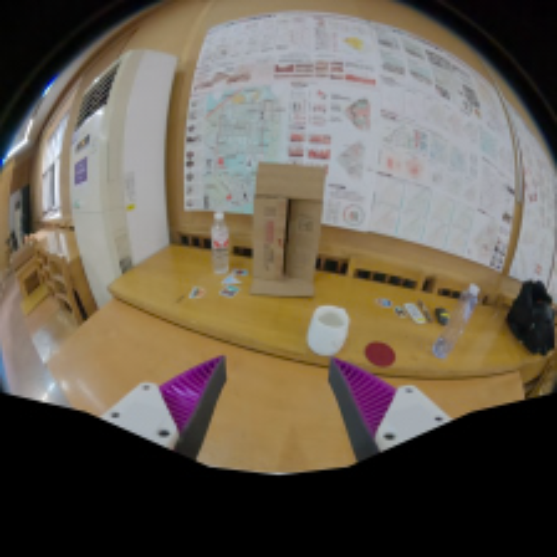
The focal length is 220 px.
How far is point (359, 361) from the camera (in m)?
0.482
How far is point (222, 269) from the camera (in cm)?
80.2
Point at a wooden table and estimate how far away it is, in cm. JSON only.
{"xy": [262, 374], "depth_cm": 49.3}
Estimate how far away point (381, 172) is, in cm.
67.7
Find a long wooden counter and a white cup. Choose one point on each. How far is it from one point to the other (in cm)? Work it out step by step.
Long wooden counter: pixel (274, 324), depth ~ 58.8 cm
White cup: pixel (329, 329), depth ~ 44.4 cm
Offset in the image plane ~ 12.0 cm
Depth offset = 58.8 - 44.4 = 14.4 cm
Distance = sqrt(offset in the image plane**2 + depth offset**2) = sqrt(12.0**2 + 14.4**2) = 18.7 cm
